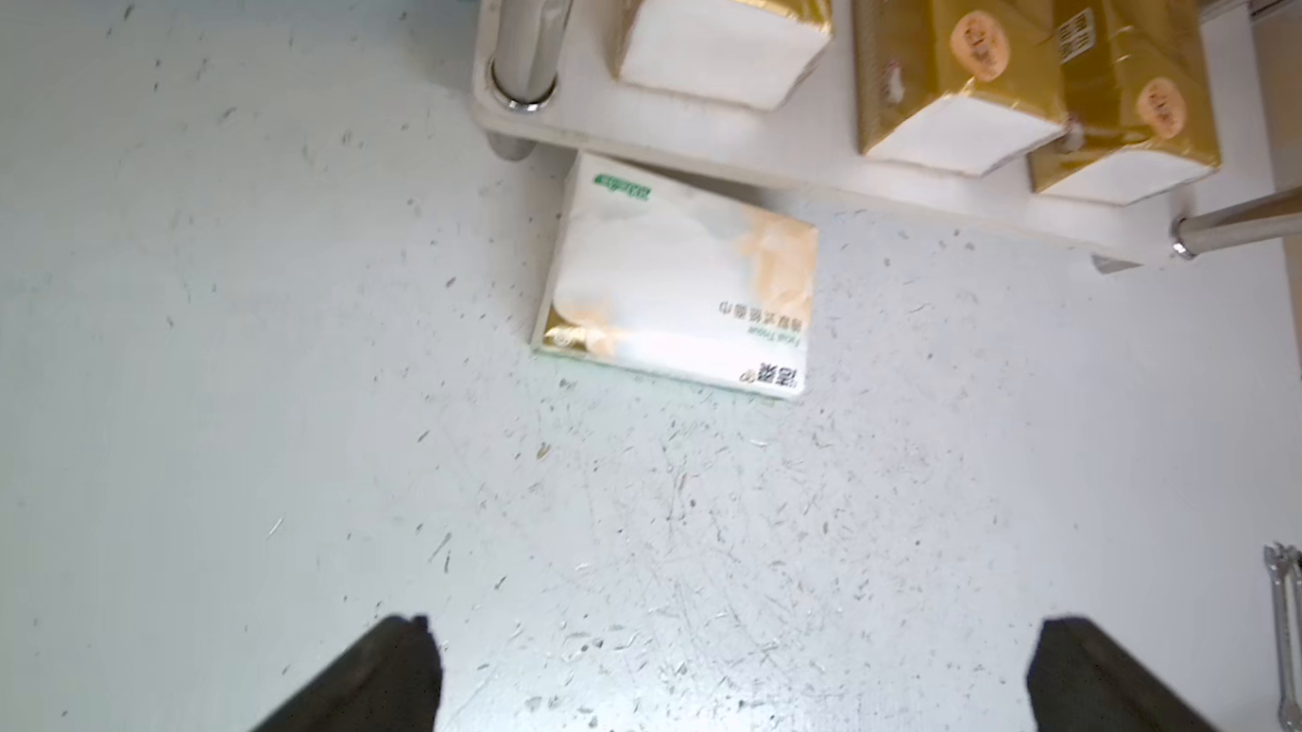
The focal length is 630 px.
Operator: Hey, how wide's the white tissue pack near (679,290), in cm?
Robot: Looks like 8.7 cm.
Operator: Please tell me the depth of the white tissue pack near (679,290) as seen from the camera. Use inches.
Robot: Depth: 11.9 in.
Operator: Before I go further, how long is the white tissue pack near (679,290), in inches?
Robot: Best guess, 5.1 in.
